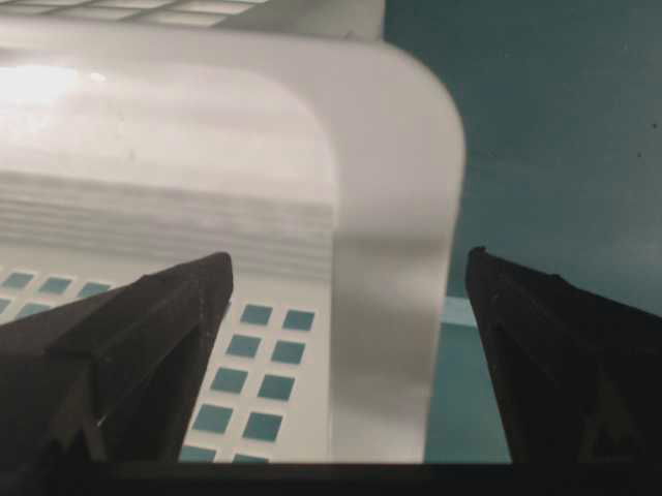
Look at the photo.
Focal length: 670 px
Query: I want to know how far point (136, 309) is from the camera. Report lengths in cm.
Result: approximately 11cm
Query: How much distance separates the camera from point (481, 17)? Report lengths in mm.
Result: approximately 191mm
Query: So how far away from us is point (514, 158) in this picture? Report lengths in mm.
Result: approximately 209mm
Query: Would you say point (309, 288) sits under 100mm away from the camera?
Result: no
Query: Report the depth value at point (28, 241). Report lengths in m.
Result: approximately 0.26m
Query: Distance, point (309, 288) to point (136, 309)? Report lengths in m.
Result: approximately 0.14m
